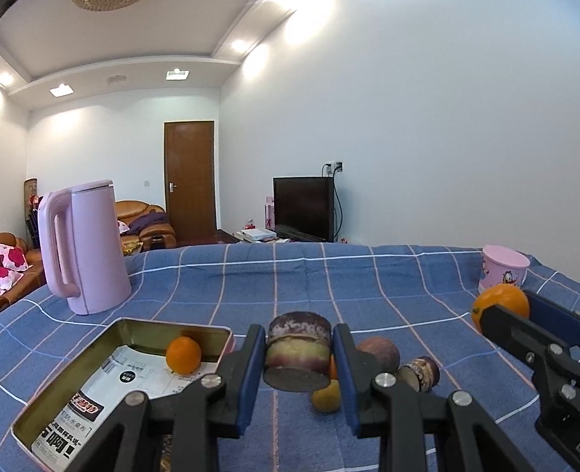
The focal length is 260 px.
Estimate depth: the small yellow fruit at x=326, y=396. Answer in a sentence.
The small yellow fruit at x=326, y=396 sits about 17.3 centimetres away.
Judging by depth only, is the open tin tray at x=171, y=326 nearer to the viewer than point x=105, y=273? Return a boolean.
True
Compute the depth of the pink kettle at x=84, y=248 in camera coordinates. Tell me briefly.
31.4 centimetres.
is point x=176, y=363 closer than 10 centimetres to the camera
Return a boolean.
False
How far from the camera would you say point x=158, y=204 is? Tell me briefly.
Roughly 381.3 centimetres.
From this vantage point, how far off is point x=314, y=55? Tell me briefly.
Looks like 178.5 centimetres.
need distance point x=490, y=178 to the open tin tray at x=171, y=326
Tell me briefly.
123.8 centimetres
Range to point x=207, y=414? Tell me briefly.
Maybe 5.9 centimetres.
